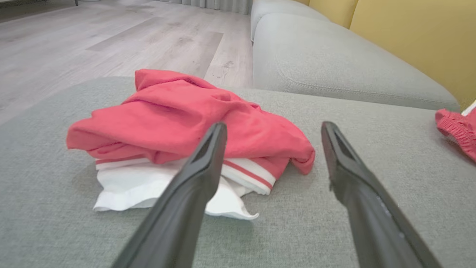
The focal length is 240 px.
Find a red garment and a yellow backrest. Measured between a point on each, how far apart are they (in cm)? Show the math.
Red garment: pixel (153, 127), depth ≈ 18.5 cm
Yellow backrest: pixel (451, 24), depth ≈ 79.1 cm
Gap across the image ≈ 76.6 cm
Depth gap = 79.1 - 18.5 = 60.6 cm
Straight-line distance = √(gap across the image² + depth gap²) = √(76.6² + 60.6²) = 97.7 cm
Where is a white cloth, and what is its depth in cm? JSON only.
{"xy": [134, 183], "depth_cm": 18.0}
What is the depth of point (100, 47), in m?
1.450
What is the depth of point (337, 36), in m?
1.022
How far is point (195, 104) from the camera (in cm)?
19.0
